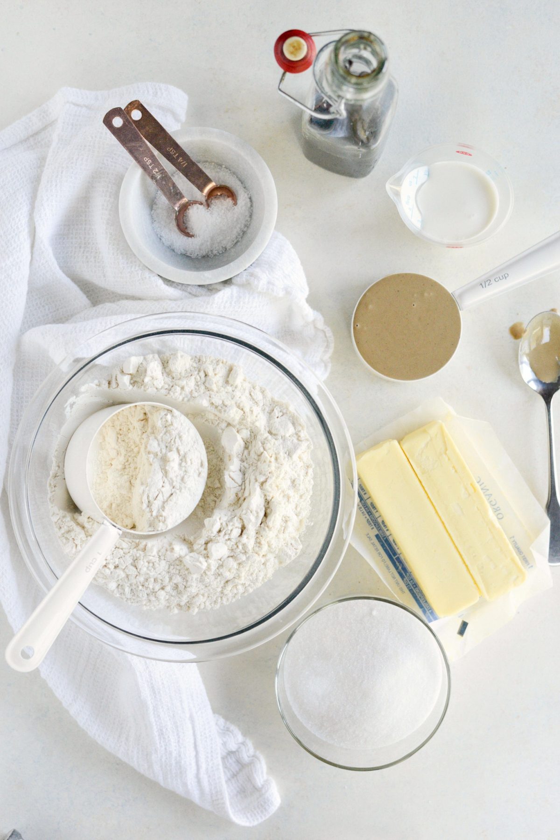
Can you tell how far the stick of butter at 416,529 is from the camera? Answer: About 58.3 cm from the camera.
Between the stick of butter at 416,529 and the butter wrapper at 502,505, what's the distance? Answer: Roughly 6.5 cm in a straight line.
What's the range from the camera to the glass bowl of sugar at 363,683? Answer: That's 57.8 cm.
Estimate how far the glass bowl of sugar at 363,683 lies from the surface at 399,452 in the physical scene. Answer: Roughly 15.1 cm.
What's the distance to the glass mixing bowl at 248,607 from the camera position? Answer: That's 54.8 cm.
What's the range from the camera to the surface at 372,19? Answer: 59.6 cm.
